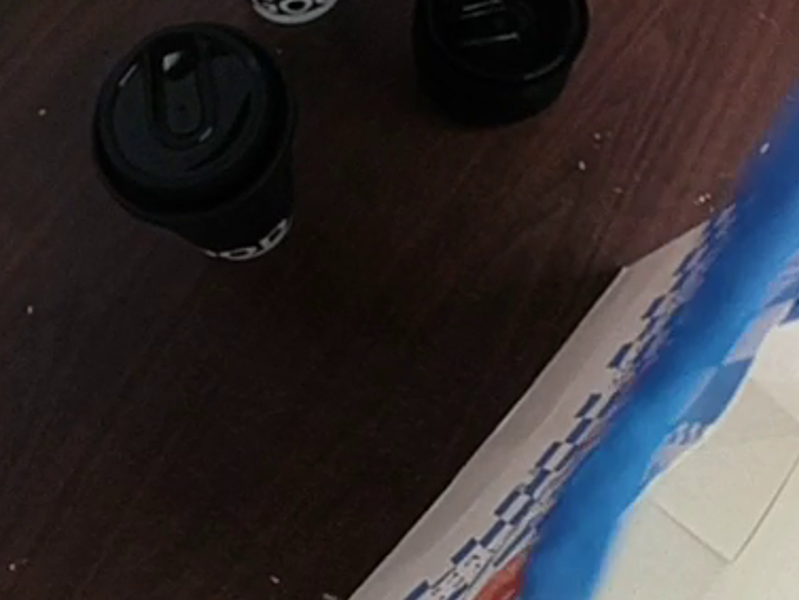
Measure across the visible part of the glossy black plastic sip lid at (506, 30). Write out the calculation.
Real size ≈ 8.8 cm
Endpoints: (414, 30), (586, 30)
Apparent size = 586 − 414 = 172 px
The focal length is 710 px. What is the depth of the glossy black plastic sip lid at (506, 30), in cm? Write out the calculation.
Distance from the camera = focal length × real size / apparent size = 710 × 8.8 / 172 = 36.3 cm
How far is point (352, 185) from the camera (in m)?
0.386
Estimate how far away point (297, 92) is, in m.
0.397
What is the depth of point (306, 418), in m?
0.352
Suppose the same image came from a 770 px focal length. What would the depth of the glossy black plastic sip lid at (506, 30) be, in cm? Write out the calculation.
Distance from the camera = focal length × real size / apparent size = 770 × 8.8 / 172 = 39.4 cm
